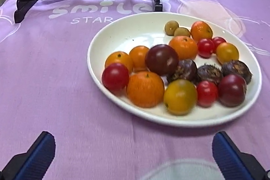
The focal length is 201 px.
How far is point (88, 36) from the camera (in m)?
0.35
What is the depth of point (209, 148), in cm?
20.5
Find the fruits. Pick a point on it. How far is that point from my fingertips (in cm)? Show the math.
Where the fingertips would meet: at (132, 131), depth ≈ 13.1 cm
Fruits: at (162, 59), depth ≈ 23.3 cm
Forward = object depth - fingertip depth = 23.3 - 13.1 = 10.2 cm
Right of the fingertips ≈ 3.5 cm
Down from the fingertips ≈ -5.7 cm
Total distance = √(forward² + right² + down²) = √(10.2² + 3.5² + (-5.7)²) = 12.2 cm
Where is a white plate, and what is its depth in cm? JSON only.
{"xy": [255, 93], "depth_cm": 22.0}
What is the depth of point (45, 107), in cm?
24.3
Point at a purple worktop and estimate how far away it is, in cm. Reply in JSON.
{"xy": [22, 76], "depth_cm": 28.0}
